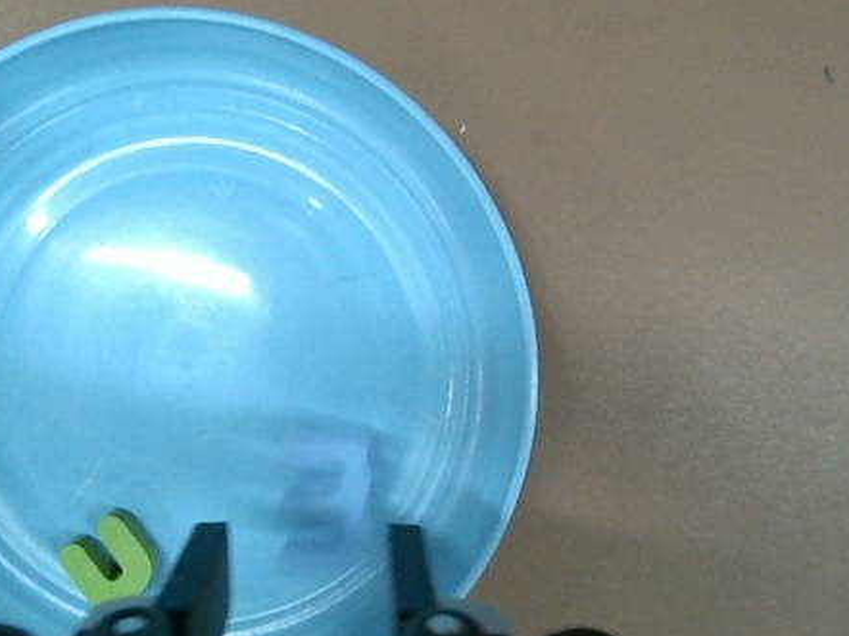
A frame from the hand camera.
[request] The gripper must shift which way to line up with the small green letter at [106, 556], left or right? Tell me briefly.
[reply] The small green letter at [106, 556]? left.
[request] Along the approach direction, how far is the small green letter at [106, 556] past the fingertips in cm? Tell me briefly.
[reply] The small green letter at [106, 556] is 5.8 centimeters ahead.
[request] What 3D move, in the hand's own frame, puts the fingertips on the pale blue letter at [323, 494] in cm? Reply in plain English.
[reply] Approximately 0.2 centimeters to the right, 0.3 centimeters up and 5.7 centimeters forward.
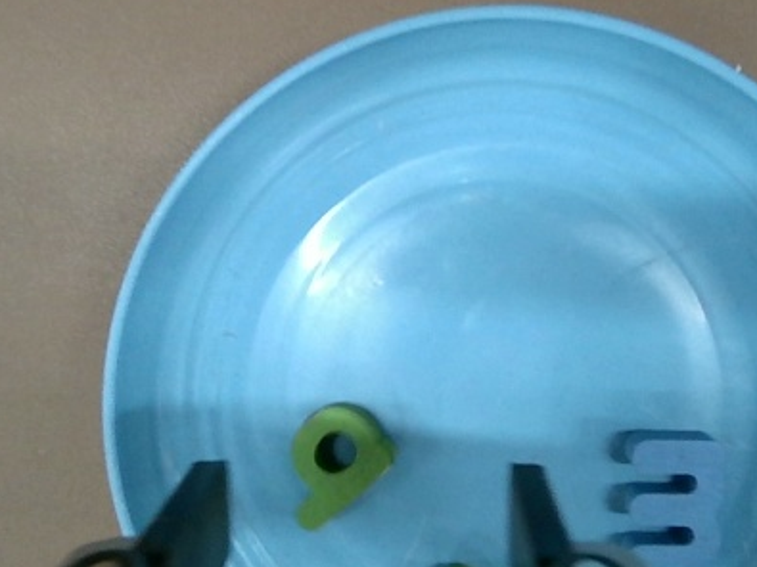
[request] The gripper must shift which way to line up with the blue plate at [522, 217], left or right? Tell me briefly.
[reply] The blue plate? right.
[request] Along the approach direction, how far is the blue plate past the fingertips in cm? Tell me briefly.
[reply] The blue plate is 4.0 centimeters ahead.
